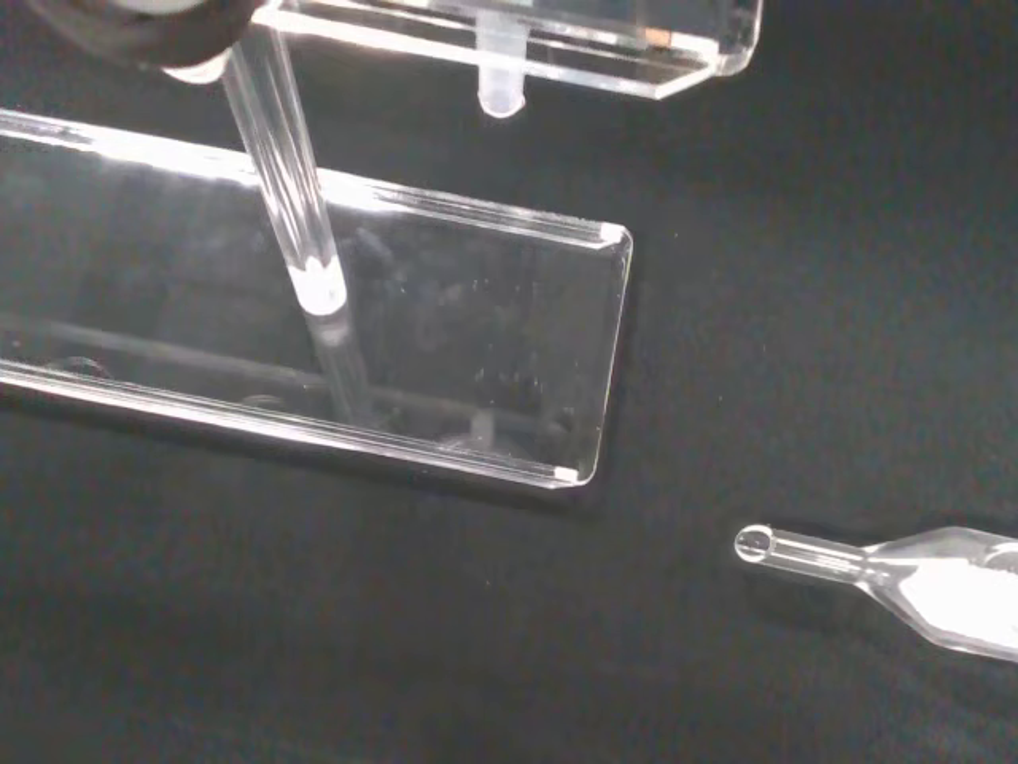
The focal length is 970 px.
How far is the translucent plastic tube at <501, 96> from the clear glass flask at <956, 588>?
0.202m
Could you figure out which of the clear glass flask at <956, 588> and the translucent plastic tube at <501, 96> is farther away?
The clear glass flask
